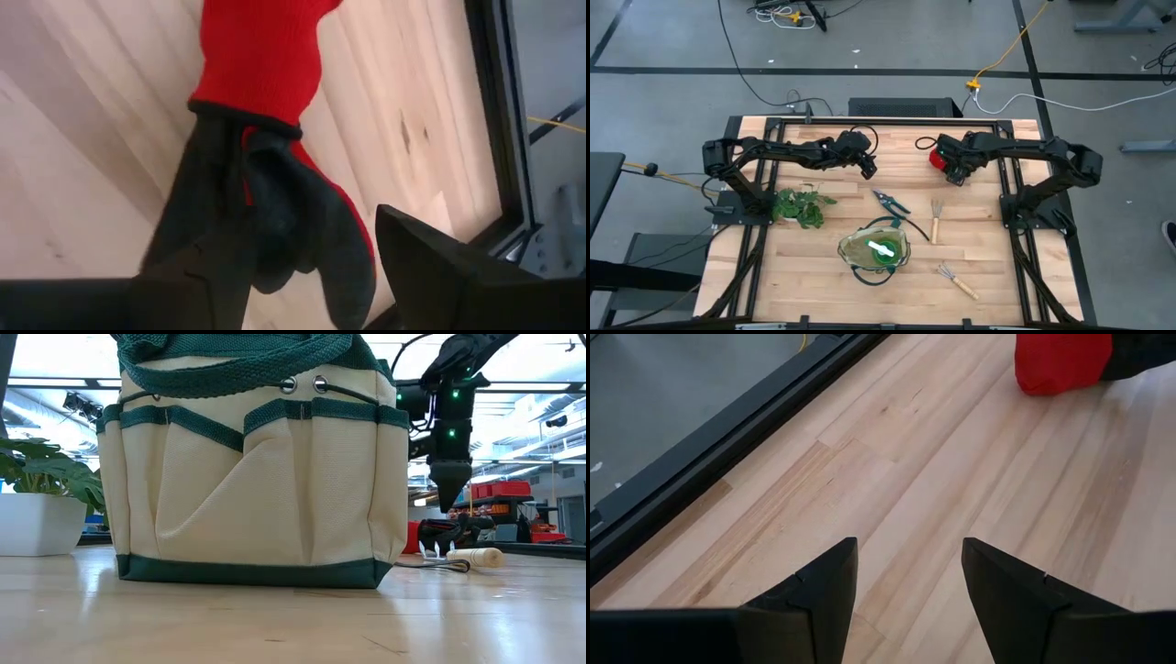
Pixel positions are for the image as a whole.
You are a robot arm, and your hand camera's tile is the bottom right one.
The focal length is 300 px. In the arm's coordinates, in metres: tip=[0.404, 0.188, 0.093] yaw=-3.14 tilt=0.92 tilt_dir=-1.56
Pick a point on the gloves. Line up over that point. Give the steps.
Gloves: pixel (1061, 360)
Spot straight below the gripper: (904, 613)
Error right in the image ≈ 0.137 m
Error up in the image ≈ 0.190 m
Image right, in the arm's axes = (cos(yaw), sin(yaw)) = (cos(-3.14), sin(-3.14)) = (-1.000, -0.002)
Image up, in the arm's axes = (-sin(yaw), cos(yaw)) = (0.002, -1.000)
Move = error right × image right + error up × image up = 0.137 × (-1.000, -0.002) + 0.190 × (0.002, -1.000) = (-0.137, -0.190) m
Goal = tip + move = (0.404, 0.188) + (-0.137, -0.190) = (0.267, -0.002) m
Length of the move = √((-0.137)² + (-0.190)²) = 0.234 m
Lined up before moving (within 0.02 m)? 0.234 ≥ 0.02, so no
